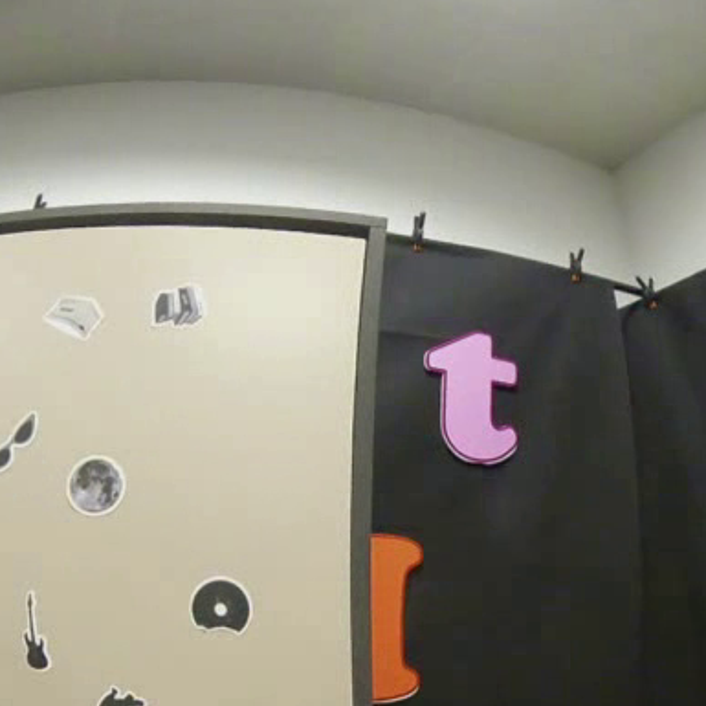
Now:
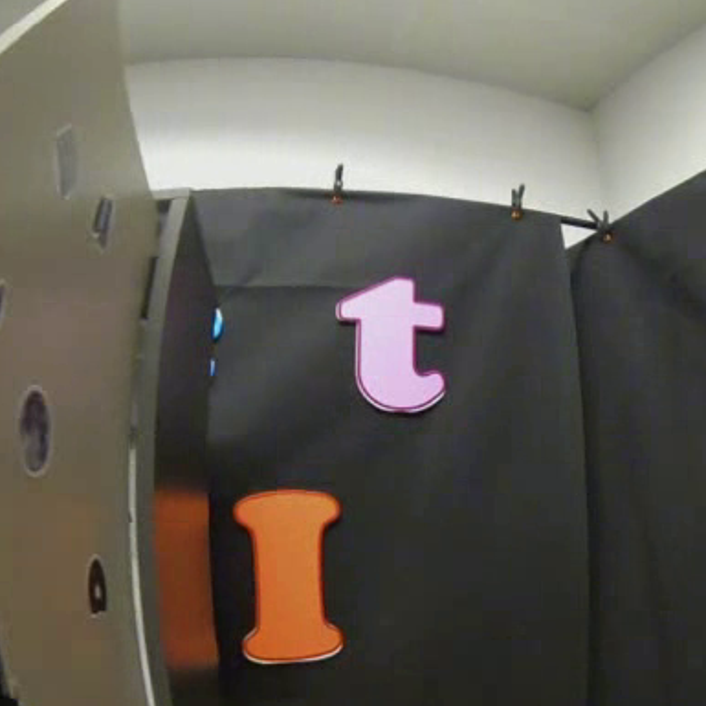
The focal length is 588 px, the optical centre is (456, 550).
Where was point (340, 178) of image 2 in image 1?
[420, 227]
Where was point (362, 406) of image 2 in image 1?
[445, 456]
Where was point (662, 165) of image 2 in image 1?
[694, 235]
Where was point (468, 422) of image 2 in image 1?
[537, 475]
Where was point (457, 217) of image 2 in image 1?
[523, 276]
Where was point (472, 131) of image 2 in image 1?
[508, 186]
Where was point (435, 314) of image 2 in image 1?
[510, 370]
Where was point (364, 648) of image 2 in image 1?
[439, 689]
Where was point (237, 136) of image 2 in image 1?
[290, 172]
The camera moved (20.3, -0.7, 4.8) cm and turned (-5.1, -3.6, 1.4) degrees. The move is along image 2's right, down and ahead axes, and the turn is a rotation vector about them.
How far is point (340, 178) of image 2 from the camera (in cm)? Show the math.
Match in image 1: (420, 227)
Lens distortion: too large to triangulate
Estimated depth ≈ 99.2 cm
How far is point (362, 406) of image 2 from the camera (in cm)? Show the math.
Match in image 1: (445, 456)
Lens distortion: too large to triangulate
Estimated depth ≈ 101.7 cm
